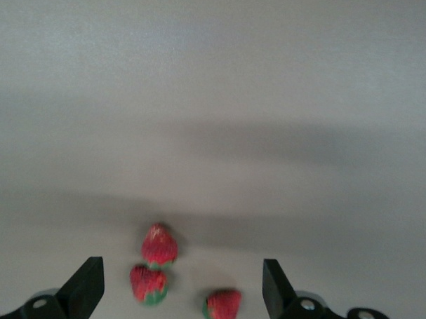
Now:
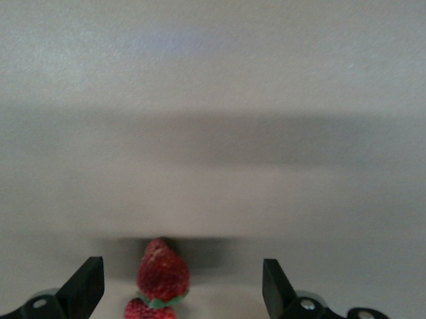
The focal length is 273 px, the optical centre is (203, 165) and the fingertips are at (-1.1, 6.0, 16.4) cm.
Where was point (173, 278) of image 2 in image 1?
[166, 250]
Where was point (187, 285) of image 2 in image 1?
[175, 256]
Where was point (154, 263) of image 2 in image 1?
[154, 239]
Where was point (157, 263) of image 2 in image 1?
[156, 239]
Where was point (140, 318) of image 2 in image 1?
[141, 276]
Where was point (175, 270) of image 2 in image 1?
[168, 245]
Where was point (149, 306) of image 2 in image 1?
[149, 268]
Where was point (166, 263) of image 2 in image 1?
[163, 240]
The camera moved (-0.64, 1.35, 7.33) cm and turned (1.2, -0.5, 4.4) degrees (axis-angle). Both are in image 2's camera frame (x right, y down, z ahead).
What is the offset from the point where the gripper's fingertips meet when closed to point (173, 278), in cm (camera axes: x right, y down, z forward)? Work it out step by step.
Same point in image 1: (166, 250)
Lens distortion: small, but there's too little parallax to triangulate reliably
Depth by eye ≈ 15.3 cm
Right of the camera = (x - centre x) · depth / focal length = (173 - 203) · 15.3 / 273 = -1.7 cm
Down from the camera = (y - centre y) · depth / focal length = (278 - 165) · 15.3 / 273 = 6.3 cm
Offset = (right, down, depth) - fingertips = (-1.7, 6.3, 15.3) - (-1.1, 6.0, 16.4) = (-0.6, 0.3, -1.1) cm
Between the fingers? yes
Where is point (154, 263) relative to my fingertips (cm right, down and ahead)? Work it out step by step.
Same point in image 1: (154, 239)
Lens distortion: small, but there's too little parallax to triangulate reliably
Depth by eye ≈ 15.6 cm
Right of the camera = (x - centre x) · depth / focal length = (154 - 203) · 15.6 / 273 = -2.8 cm
Down from the camera = (y - centre y) · depth / focal length = (263 - 165) · 15.6 / 273 = 5.6 cm
Offset = (right, down, depth) - fingertips = (-2.8, 5.6, 15.6) - (-1.1, 6.0, 16.4) = (-1.7, -0.4, -0.8) cm
Between the fingers? yes
